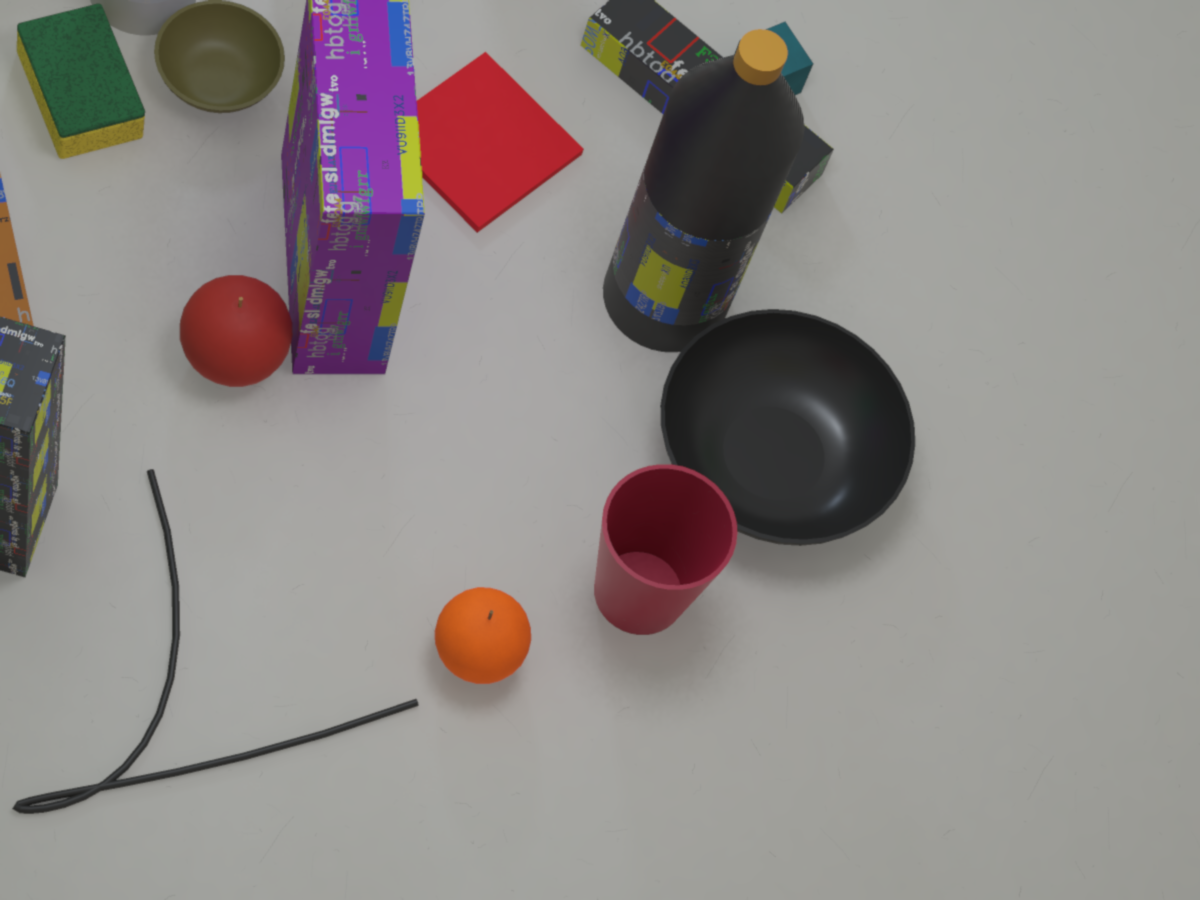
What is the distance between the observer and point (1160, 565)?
2.182 meters

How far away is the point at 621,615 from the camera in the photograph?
2065 millimetres

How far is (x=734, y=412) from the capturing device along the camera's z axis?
2.171 meters

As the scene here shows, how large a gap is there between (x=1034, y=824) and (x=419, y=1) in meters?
0.725

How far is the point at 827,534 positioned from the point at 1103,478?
218mm

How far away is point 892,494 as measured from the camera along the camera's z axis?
83.39 inches

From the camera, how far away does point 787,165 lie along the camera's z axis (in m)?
1.997

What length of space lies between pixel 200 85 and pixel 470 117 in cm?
18.8

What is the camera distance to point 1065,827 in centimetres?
208.4

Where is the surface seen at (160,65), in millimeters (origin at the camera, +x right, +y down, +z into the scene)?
(-300, -263, 2184)

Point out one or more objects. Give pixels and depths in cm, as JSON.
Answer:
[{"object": "box", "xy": [351, 184], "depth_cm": 195.2}, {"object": "tile", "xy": [488, 142], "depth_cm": 222.7}]

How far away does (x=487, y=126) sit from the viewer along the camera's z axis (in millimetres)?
2233

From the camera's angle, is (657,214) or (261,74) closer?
(657,214)

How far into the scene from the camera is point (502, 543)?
6.900 feet

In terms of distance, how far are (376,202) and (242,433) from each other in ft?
0.760

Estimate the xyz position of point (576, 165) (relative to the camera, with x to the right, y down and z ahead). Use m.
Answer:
(-0.016, -0.199, 2.241)

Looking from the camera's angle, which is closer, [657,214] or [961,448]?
[657,214]
